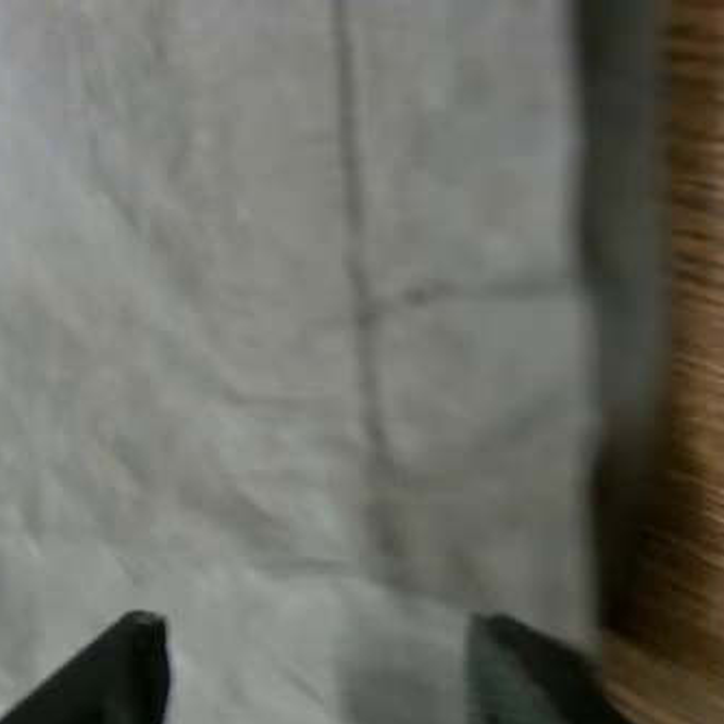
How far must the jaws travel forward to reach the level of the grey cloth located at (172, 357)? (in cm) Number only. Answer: 5.9
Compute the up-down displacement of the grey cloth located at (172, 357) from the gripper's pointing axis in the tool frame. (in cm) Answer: 1.8 up
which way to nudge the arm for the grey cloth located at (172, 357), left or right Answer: left
